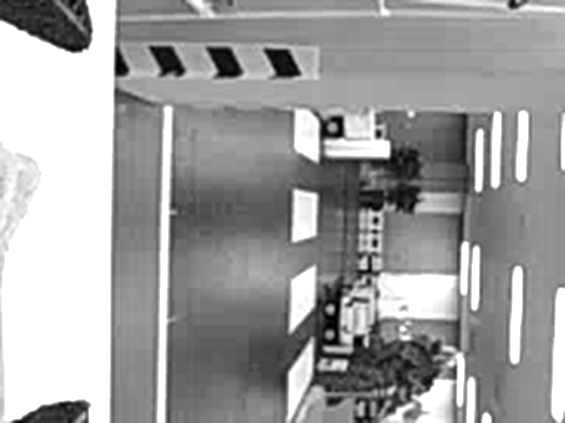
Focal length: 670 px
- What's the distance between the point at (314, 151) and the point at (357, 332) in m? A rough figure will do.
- 2.9 meters.
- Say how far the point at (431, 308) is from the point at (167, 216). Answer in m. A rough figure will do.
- 7.5 meters.
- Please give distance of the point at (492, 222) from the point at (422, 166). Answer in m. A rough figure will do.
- 1.6 meters.
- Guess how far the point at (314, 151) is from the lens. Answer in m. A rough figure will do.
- 8.2 meters.
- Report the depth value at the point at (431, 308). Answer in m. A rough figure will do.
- 10.0 meters.
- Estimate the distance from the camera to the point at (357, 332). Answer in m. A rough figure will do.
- 9.5 meters.
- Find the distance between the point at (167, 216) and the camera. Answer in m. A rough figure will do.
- 3.3 meters.
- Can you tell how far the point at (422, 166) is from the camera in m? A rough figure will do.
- 10.1 meters.
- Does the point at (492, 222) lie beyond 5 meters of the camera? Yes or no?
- Yes.
